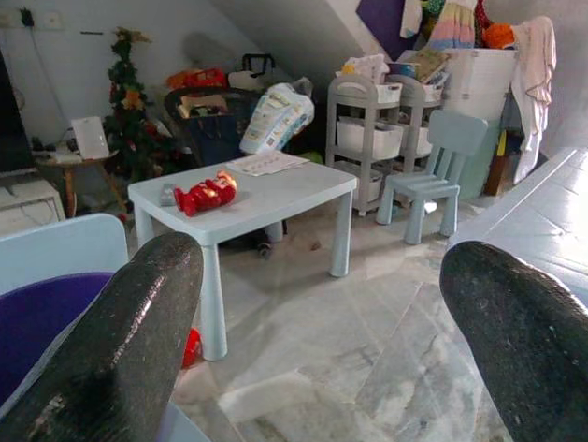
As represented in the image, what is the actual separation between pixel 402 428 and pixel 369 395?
12.5 cm

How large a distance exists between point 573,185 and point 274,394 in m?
0.907

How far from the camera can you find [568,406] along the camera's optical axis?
0.060 meters

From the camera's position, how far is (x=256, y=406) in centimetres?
107.3

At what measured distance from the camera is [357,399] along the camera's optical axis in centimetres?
109.3

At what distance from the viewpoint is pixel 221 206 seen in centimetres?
118.5

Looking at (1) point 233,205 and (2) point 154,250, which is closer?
(2) point 154,250

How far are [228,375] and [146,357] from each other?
3.945 feet

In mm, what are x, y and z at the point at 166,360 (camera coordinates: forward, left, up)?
(74, 25, -27)

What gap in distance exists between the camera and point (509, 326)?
0.073 meters

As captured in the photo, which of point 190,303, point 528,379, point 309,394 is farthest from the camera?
point 309,394

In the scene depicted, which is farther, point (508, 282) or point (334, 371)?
point (334, 371)

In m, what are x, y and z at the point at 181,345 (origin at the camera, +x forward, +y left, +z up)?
(0.085, 0.025, -0.028)

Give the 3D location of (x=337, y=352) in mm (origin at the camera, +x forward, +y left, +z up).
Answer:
(1253, -145, -434)

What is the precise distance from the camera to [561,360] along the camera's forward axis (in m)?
0.061

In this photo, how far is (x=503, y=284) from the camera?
0.251 feet

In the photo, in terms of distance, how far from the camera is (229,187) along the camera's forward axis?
1.152m

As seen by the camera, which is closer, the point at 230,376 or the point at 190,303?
the point at 190,303

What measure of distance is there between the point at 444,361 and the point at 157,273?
132.8 centimetres

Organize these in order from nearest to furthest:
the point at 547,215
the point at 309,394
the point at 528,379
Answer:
1. the point at 528,379
2. the point at 547,215
3. the point at 309,394

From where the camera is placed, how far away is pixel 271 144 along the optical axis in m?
1.749

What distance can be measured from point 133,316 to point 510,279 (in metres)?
0.072
